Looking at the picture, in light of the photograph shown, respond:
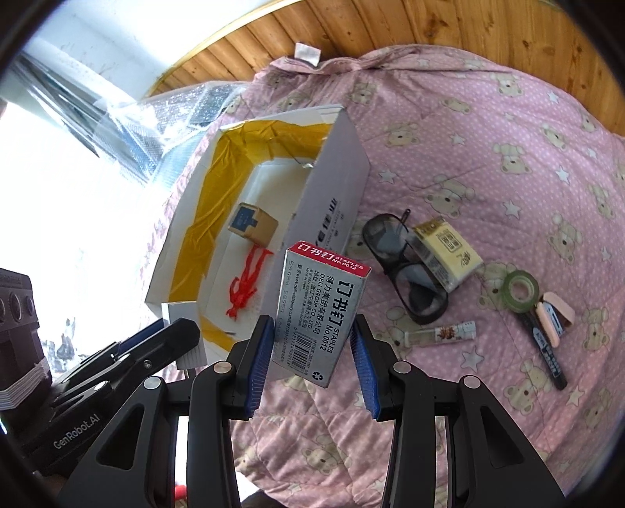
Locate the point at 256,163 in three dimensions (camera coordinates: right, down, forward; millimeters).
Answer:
(-101, -179, 422)

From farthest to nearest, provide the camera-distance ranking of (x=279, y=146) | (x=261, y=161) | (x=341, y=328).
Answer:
(x=261, y=161) > (x=279, y=146) > (x=341, y=328)

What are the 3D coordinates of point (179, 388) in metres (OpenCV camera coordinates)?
(-0.046, 0.046, 0.067)

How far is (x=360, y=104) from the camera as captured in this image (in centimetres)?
36.5

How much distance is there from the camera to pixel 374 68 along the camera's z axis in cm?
36.8

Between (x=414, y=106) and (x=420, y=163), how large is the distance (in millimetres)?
121

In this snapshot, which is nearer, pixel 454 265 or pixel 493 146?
pixel 454 265

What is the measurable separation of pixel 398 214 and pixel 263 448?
37.6cm

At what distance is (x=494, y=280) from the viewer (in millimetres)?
210

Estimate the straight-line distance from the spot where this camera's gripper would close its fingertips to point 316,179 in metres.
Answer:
0.138

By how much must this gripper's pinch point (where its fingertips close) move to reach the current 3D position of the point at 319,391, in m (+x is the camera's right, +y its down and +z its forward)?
(0.010, 0.127, 0.134)

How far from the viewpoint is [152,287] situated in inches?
11.83

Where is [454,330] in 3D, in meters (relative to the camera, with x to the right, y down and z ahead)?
(0.153, 0.077, 0.214)

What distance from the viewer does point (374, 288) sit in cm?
27.6

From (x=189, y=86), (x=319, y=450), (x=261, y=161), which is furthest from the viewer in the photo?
(x=189, y=86)

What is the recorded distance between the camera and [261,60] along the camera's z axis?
47.7cm

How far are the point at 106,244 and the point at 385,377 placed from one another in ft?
3.917

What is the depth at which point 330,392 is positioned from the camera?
10.13 inches

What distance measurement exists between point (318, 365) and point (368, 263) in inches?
7.68

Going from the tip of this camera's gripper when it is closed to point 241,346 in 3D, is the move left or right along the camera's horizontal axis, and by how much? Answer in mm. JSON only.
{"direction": "left", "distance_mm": 30}

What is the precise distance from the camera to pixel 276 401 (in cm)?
28.3

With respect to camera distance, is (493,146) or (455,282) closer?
(455,282)

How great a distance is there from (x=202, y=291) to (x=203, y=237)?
94 millimetres

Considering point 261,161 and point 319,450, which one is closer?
point 319,450

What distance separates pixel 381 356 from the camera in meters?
0.086

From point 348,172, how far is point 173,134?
2.605 feet

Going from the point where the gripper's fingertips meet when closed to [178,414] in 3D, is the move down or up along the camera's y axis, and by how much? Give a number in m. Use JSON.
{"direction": "down", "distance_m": 0.018}
